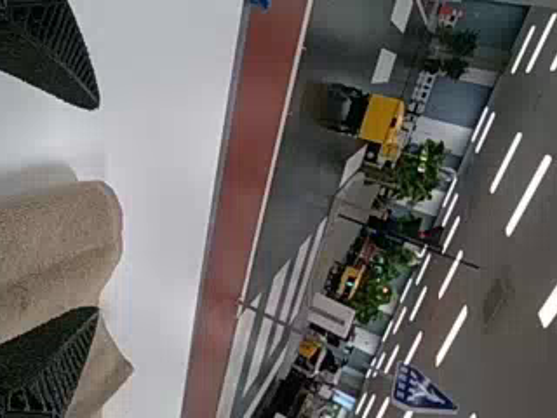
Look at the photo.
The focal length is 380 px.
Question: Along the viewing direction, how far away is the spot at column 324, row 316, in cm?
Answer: That's 796.5 centimeters.

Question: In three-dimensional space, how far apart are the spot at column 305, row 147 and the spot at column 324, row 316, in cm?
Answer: The distance is about 487.7 centimeters.

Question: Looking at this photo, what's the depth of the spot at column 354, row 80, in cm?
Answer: Approximately 521.5 centimeters.

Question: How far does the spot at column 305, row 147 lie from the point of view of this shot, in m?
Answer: The camera is 4.102 meters from the spot at column 305, row 147.

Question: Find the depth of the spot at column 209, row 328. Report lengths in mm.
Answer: About 3320 millimeters from the camera.

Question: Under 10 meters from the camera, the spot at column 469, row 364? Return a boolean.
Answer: true

